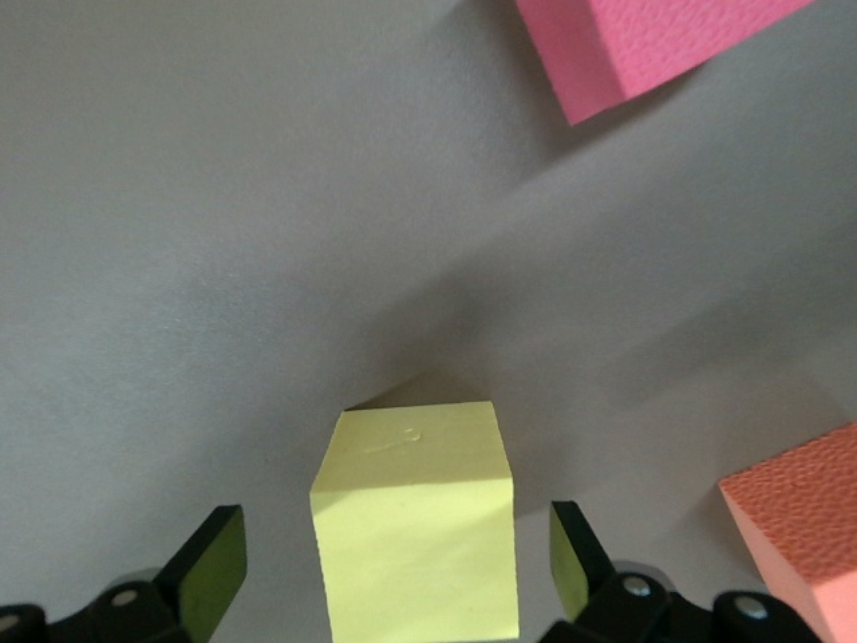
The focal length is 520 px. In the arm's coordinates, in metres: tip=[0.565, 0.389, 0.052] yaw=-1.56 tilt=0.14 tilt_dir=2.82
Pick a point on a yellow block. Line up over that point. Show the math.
Yellow block: pixel (411, 489)
Spot straight below the gripper: (397, 512)
Offset right in the picture: about 0.006 m
Offset up in the picture: about 0.017 m
Picture right, in the arm's axes = (cos(yaw), sin(yaw)) = (cos(-1.56), sin(-1.56)) = (0.011, -1.000)
Picture up, in the arm's axes = (-sin(yaw), cos(yaw)) = (1.000, 0.011)
Move = offset right * picture right + offset up * picture up = 0.006 * (0.011, -1.000) + 0.017 * (1.000, 0.011) = (0.017, -0.006) m
Goal = tip + move = (0.565, 0.389) + (0.017, -0.006) = (0.582, 0.383) m
Distance to move = sqrt(0.017^2 + (-0.006)^2) = 0.018 m
Lined up before moving (within 0.02 m)? 0.018 < 0.02, so yes
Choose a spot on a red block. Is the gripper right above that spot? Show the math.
Red block: pixel (793, 503)
Spot straight below the gripper: (397, 512)
Offset right in the picture: about 0.149 m
Offset up in the picture: about -0.019 m
Picture right, in the arm's axes = (cos(yaw), sin(yaw)) = (cos(-1.56), sin(-1.56)) = (0.011, -1.000)
Picture up, in the arm's axes = (-sin(yaw), cos(yaw)) = (1.000, 0.011)
Move = offset right * picture right + offset up * picture up = 0.149 * (0.011, -1.000) + (-0.019) * (1.000, 0.011) = (-0.017, -0.149) m
Goal = tip + move = (0.565, 0.389) + (-0.017, -0.149) = (0.548, 0.240) m
Distance to move = sqrt((-0.017)^2 + (-0.149)^2) = 0.150 m
Lined up (within 0.02 m)? 0.150 >= 0.02, so no
